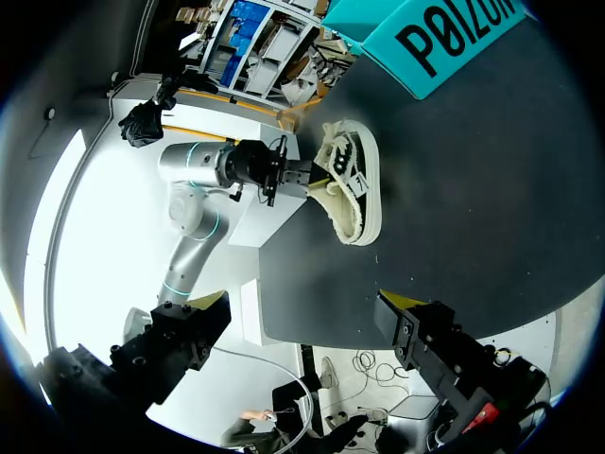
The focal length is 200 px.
Compared with the spot at pixel (324, 83), the spot at pixel (312, 86) is farther from the lens by 1.1 feet.
Of the spot at pixel (370, 155) and the spot at pixel (157, 278), the camera is farther from the spot at pixel (157, 278).
Along the camera's viewing axis, the spot at pixel (383, 159) is 1.1 feet out.
Seen from the camera, the spot at pixel (238, 340) lies at a depth of 4.6 feet.
From the lens, the spot at pixel (272, 174) is about 1.1 feet away.
